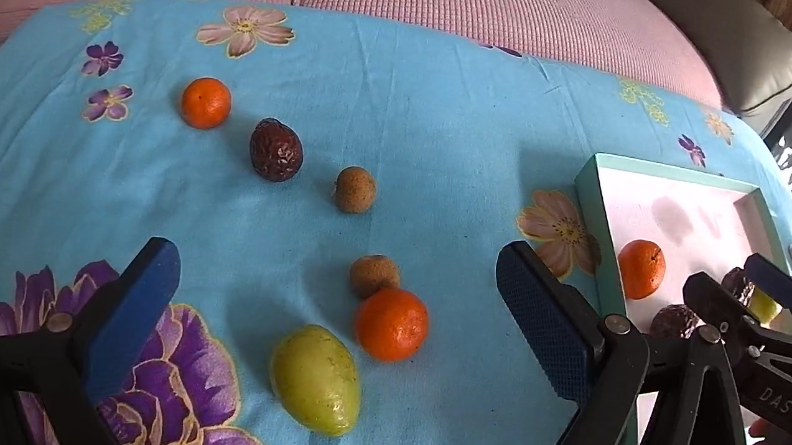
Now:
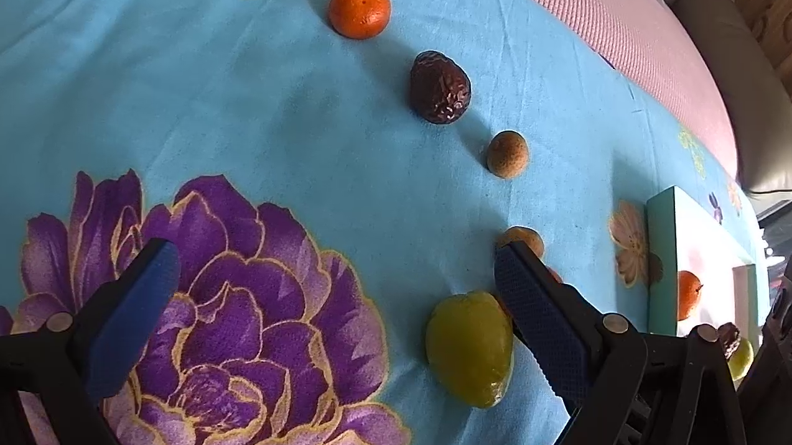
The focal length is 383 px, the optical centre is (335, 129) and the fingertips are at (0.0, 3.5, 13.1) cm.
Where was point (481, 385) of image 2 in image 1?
[325, 414]
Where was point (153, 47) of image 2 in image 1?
[57, 178]
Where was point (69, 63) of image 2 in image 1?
[8, 199]
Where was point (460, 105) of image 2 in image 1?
[286, 160]
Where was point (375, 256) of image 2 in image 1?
[220, 304]
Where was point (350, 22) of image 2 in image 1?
[195, 117]
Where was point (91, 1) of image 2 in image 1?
[17, 150]
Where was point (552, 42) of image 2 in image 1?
[426, 58]
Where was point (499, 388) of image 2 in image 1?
[346, 418]
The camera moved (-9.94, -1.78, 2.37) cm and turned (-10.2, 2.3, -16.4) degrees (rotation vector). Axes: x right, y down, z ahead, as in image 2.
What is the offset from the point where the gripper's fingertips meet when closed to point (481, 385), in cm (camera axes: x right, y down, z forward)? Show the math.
Match in image 1: (325, 414)
Lens distortion: too large to triangulate
Depth ≈ 11.4 cm
Right of the camera ≈ 5.6 cm
Down from the camera ≈ 9.8 cm
Offset = (right, down, depth) - fingertips = (5.6, 9.8, 11.4) - (0.0, 3.5, 13.1) = (5.6, 6.3, -1.7) cm
Is that point where the fingertips would close? no
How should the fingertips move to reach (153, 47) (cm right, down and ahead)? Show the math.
Match in image 1: (57, 178)
Lens distortion: too large to triangulate
Depth ≈ 17.1 cm
Right of the camera ≈ -9.0 cm
Down from the camera ≈ -4.1 cm
Offset = (right, down, depth) - fingertips = (-9.0, -4.1, 17.1) - (0.0, 3.5, 13.1) = (-9.0, -7.6, 4.0) cm
Is that point where the fingertips would close? no
